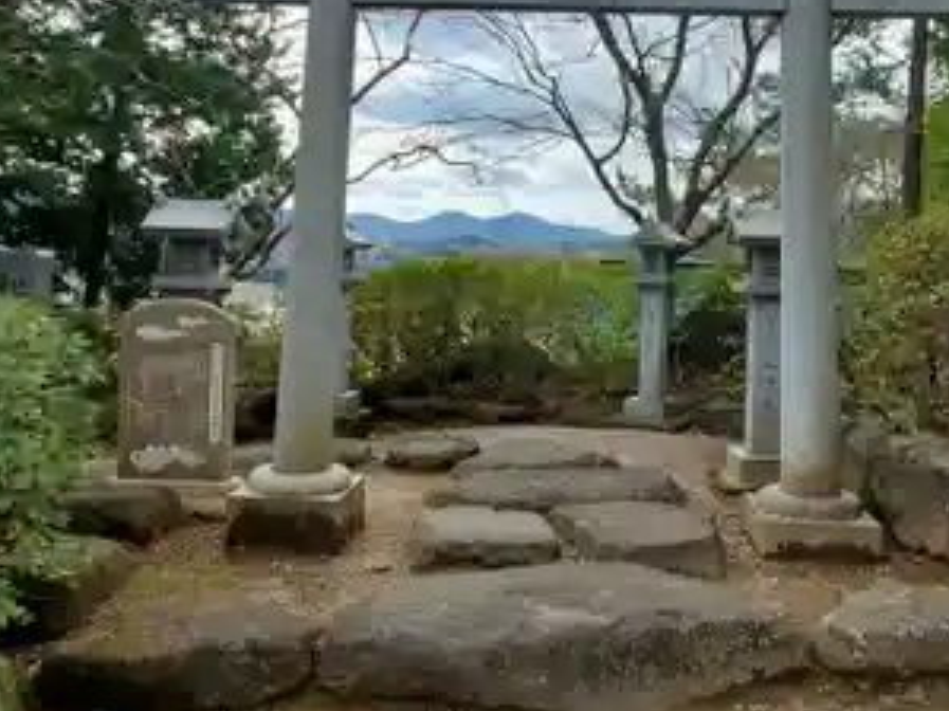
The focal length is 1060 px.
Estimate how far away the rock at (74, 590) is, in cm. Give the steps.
Opposite edges: (113, 540), (26, 642)
Physical size ≈ 37.9 cm
Size in pixels = sqrt((113 - 26)^2 + (642 - 540)^2) = 134 px
Distance = focal length * physical size / size in pixels = 1060 * 37.9 / 134 = 299.8 cm
